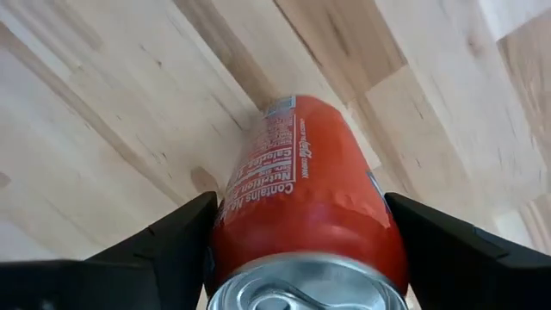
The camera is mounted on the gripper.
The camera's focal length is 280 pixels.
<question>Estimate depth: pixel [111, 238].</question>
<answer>Somewhere near 22.5 cm.</answer>
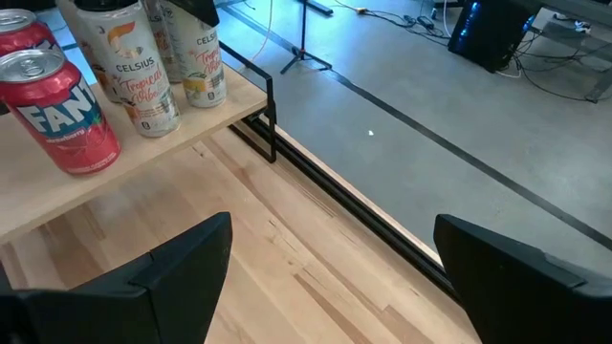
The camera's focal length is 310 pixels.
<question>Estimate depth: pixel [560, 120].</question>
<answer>Somewhere near 212.9 cm.</answer>
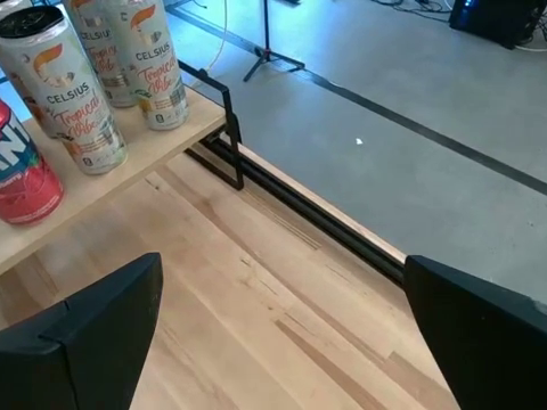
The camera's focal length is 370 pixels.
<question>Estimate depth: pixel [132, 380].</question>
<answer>Somewhere near 8.4 cm.</answer>
